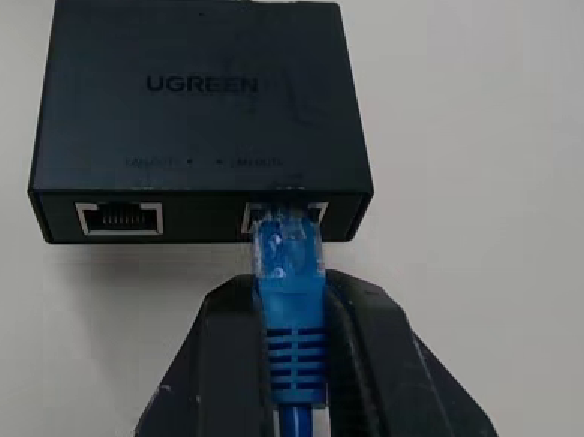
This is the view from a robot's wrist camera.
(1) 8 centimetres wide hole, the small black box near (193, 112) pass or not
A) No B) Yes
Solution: B
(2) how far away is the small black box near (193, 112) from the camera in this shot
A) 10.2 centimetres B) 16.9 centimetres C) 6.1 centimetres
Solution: A
